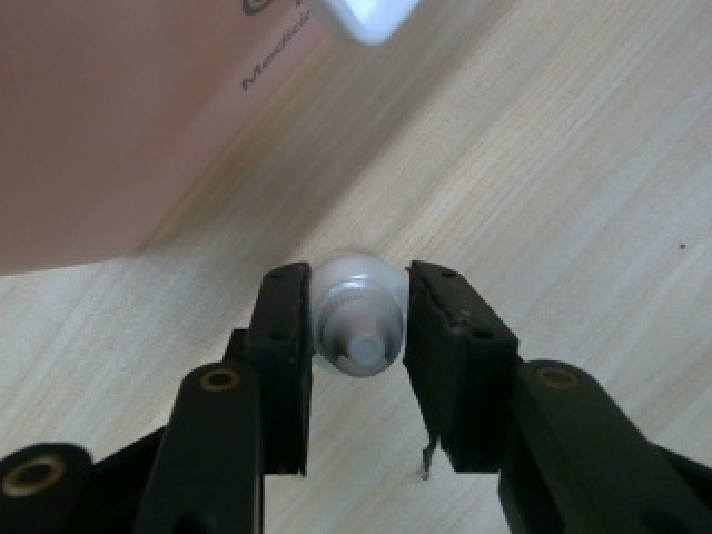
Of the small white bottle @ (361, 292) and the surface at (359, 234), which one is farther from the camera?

The surface at (359, 234).

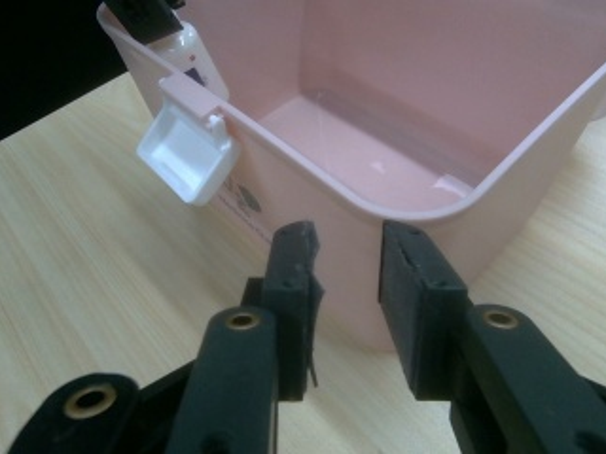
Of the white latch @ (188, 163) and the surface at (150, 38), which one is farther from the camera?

The surface at (150, 38).

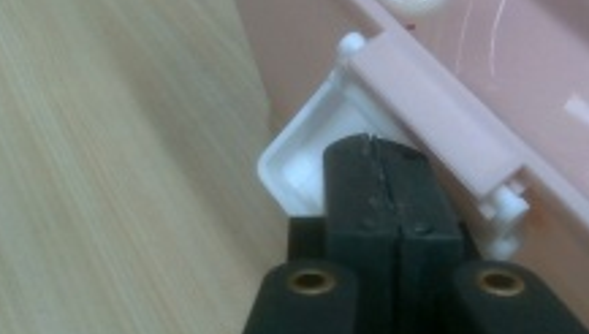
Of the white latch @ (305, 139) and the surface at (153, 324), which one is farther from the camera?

The surface at (153, 324).

